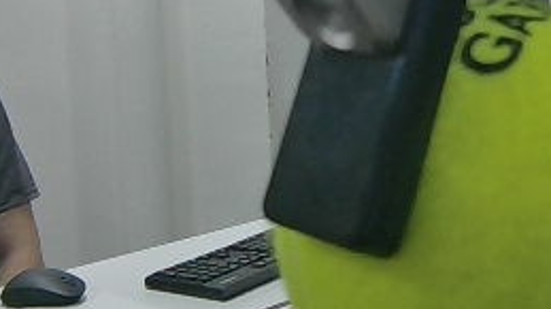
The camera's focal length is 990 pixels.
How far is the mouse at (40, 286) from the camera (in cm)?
122.8
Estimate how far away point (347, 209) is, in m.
0.126
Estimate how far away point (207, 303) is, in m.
1.233
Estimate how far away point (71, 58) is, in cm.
269.3
